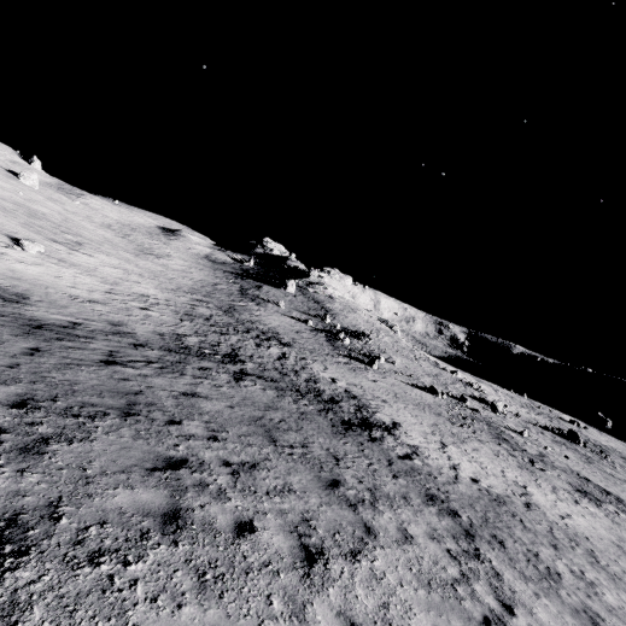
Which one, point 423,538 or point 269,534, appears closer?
point 269,534

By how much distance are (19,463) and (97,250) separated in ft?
156

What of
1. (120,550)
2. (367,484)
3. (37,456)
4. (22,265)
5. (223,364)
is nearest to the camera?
(120,550)

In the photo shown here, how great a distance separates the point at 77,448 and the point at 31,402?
6.50 feet

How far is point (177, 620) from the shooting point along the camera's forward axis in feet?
12.4

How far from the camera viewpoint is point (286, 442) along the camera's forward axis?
37.4 ft

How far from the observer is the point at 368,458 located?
13.3m

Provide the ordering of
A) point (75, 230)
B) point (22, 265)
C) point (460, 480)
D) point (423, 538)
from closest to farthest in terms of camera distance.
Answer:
1. point (423, 538)
2. point (460, 480)
3. point (22, 265)
4. point (75, 230)

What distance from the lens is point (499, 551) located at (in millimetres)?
9974

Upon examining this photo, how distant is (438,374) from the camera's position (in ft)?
204

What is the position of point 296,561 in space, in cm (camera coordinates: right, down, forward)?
(-26, 364, 566)

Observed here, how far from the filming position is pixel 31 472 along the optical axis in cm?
512

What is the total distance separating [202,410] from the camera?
11.2 metres

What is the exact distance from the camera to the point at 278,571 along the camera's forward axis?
17.2ft

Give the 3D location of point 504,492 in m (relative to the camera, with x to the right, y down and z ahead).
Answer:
(8.08, 7.63, 16.82)

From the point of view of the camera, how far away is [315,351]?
40.9 meters

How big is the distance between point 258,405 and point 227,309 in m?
34.3

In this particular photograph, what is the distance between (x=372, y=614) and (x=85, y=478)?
4.42m

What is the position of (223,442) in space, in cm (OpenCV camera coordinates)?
(-219, 316, 934)

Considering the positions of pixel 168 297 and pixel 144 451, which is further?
pixel 168 297

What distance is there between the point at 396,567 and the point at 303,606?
267 centimetres

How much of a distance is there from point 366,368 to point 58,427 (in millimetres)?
37755
